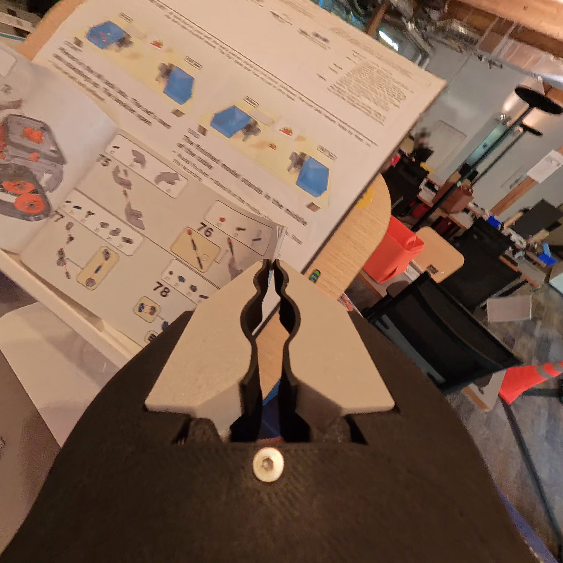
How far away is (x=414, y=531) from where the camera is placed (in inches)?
1.64

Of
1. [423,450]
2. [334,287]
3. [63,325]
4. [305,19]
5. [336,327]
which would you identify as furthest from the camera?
[63,325]

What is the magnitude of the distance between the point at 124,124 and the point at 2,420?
30.8 cm

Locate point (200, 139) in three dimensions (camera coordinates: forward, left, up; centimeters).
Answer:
(20.3, 6.4, 11.1)

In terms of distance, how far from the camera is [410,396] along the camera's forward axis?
0.219ft

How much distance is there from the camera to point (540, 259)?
414.6 cm

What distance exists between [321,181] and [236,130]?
7.9cm

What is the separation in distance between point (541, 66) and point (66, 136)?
286.26 inches

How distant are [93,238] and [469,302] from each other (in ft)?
8.477

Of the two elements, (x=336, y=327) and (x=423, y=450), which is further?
(x=336, y=327)

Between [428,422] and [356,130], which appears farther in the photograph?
[356,130]

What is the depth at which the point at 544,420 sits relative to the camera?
263.2cm

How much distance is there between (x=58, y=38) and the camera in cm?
21.3

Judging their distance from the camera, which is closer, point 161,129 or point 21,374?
point 161,129

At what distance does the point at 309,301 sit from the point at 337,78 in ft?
0.761

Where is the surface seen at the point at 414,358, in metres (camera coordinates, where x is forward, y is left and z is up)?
(1.316, -0.665, -0.387)

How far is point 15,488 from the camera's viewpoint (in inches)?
8.67

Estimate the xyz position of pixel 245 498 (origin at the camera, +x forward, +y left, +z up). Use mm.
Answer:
(44, 6, -38)

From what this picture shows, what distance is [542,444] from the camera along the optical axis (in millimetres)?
2372

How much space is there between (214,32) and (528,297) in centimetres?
399.1

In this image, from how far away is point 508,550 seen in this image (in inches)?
1.70

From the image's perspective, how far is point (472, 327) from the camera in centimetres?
101.8

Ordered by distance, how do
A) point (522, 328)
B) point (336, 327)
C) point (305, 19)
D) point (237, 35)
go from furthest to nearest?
1. point (522, 328)
2. point (305, 19)
3. point (237, 35)
4. point (336, 327)
